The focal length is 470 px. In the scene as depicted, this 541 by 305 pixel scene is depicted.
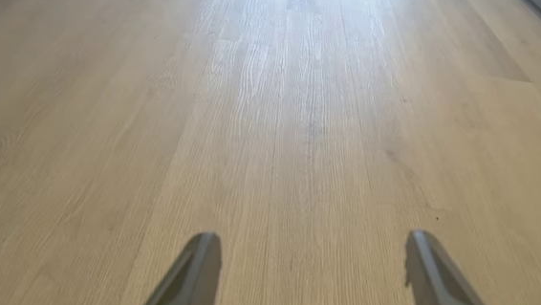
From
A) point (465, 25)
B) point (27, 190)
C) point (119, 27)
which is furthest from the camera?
point (465, 25)

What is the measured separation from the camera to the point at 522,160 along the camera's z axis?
3.220ft

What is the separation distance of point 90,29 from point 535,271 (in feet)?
3.955

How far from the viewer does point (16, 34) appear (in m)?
1.242

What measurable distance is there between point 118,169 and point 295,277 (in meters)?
0.381

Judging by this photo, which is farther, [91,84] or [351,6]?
[351,6]

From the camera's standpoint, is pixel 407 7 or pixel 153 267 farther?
pixel 407 7

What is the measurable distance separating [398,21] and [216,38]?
2.161 ft

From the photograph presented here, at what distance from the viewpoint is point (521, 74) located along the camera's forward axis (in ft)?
4.462

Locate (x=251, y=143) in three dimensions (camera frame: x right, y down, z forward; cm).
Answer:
(-3.7, -1.7, 94.9)

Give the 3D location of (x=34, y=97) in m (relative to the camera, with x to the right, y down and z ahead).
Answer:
(-0.480, -0.111, 1.022)

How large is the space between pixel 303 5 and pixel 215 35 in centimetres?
42.0

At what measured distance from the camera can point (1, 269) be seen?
66.9cm

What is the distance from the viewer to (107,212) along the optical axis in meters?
0.767

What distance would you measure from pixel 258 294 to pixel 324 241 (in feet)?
0.490

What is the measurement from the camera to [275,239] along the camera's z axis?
742 millimetres

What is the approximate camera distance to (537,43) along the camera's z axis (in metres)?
1.574

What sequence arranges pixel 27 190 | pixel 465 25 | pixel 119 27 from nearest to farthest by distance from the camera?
pixel 27 190
pixel 119 27
pixel 465 25

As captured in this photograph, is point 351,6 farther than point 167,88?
Yes

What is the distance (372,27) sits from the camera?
1.535 m

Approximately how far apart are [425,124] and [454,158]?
13.2 cm

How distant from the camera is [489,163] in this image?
96.0 cm

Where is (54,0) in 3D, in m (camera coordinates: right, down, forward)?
(-0.618, -0.434, 1.446)
